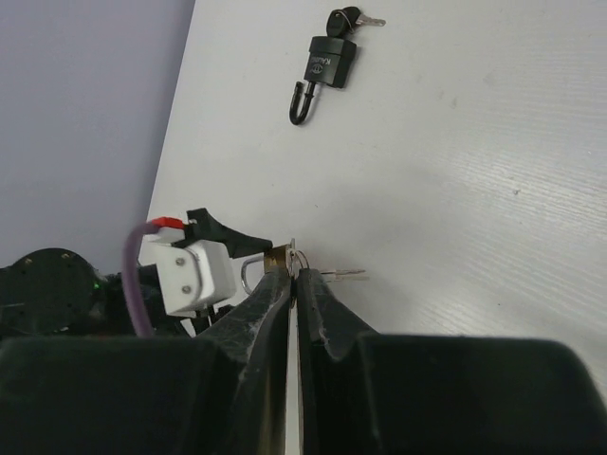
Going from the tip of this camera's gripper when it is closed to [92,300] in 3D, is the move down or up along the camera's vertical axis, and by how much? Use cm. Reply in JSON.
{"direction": "down", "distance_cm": 3.1}

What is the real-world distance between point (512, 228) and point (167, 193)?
64.8 centimetres

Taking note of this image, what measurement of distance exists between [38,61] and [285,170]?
51.5 centimetres

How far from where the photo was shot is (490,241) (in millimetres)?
284

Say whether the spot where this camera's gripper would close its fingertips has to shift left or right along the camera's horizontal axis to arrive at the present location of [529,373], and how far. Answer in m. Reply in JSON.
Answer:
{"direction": "right", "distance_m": 0.022}

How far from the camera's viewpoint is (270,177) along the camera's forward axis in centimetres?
49.9

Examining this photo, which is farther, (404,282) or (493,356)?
(404,282)

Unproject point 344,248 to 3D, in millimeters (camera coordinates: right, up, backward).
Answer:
(46, -25, -392)

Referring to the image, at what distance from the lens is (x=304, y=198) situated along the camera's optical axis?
17.53 inches

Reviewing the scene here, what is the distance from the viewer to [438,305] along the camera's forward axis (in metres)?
0.310

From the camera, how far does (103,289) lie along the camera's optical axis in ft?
0.844

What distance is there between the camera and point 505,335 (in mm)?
271

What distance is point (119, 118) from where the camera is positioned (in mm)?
751

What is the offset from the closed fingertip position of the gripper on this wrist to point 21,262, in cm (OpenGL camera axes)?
(-17.8, -0.5, -8.8)

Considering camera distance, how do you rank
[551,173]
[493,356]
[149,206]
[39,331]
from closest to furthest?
[493,356] → [39,331] → [551,173] → [149,206]

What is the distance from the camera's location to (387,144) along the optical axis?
14.28 inches

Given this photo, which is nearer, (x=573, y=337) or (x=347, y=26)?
(x=573, y=337)

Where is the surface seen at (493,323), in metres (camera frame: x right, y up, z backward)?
(0.145, -0.074, -0.278)

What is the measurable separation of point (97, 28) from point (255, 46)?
34.2cm

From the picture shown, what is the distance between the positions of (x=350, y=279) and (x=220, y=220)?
27.7 centimetres

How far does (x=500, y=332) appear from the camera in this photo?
0.897 ft

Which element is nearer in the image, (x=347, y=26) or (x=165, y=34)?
(x=347, y=26)

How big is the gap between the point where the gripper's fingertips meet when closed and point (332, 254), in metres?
0.258

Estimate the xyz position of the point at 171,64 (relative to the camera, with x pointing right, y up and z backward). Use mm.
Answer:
(-272, 335, -774)

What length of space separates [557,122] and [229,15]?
0.548 m

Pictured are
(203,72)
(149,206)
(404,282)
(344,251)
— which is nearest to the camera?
(404,282)

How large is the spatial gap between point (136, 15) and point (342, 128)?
55.1cm
